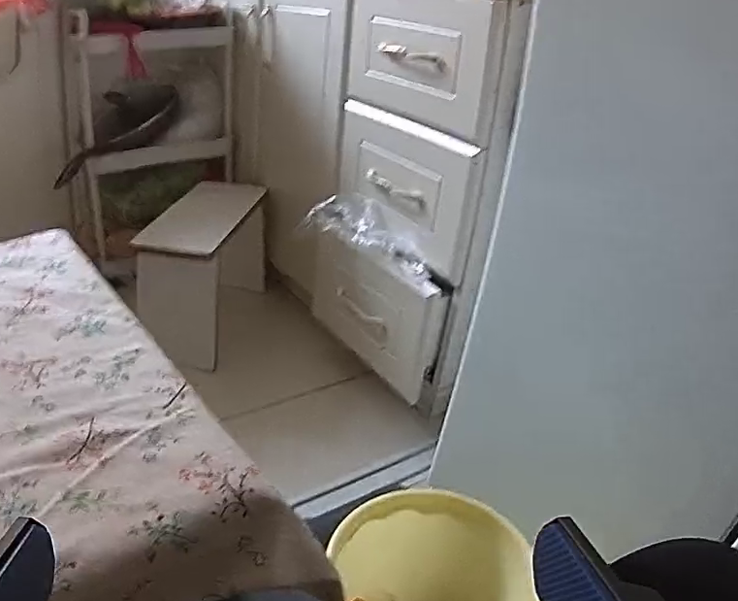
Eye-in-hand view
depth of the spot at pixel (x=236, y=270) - 139 centimeters
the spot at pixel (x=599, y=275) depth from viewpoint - 54 centimeters
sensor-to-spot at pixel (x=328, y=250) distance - 112 centimeters
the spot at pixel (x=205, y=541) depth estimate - 33 centimeters
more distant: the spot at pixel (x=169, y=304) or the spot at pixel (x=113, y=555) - the spot at pixel (x=169, y=304)
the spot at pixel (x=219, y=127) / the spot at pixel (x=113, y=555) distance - 126 centimeters
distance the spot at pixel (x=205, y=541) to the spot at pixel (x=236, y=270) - 110 centimeters
